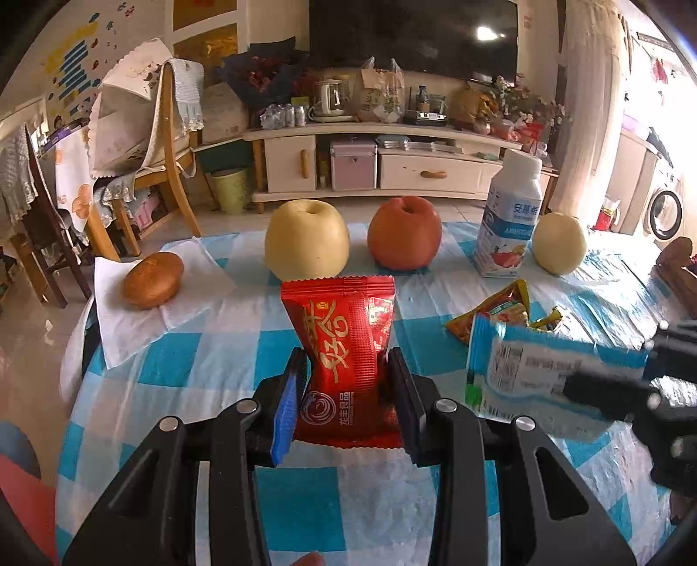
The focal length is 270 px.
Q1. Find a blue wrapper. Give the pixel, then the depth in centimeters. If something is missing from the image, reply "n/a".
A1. (544, 365), 9.5 cm

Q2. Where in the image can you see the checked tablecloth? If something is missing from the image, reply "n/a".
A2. (209, 348)

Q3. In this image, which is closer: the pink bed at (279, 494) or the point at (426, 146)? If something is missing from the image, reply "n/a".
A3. n/a

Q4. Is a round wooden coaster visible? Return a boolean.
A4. false

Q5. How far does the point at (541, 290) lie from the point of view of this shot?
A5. about 24.8 cm

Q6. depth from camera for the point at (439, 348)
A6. about 20.0 cm

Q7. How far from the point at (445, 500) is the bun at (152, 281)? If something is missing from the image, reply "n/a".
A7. about 28.5 cm

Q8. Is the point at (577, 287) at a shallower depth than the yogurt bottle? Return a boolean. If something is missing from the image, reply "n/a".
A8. false

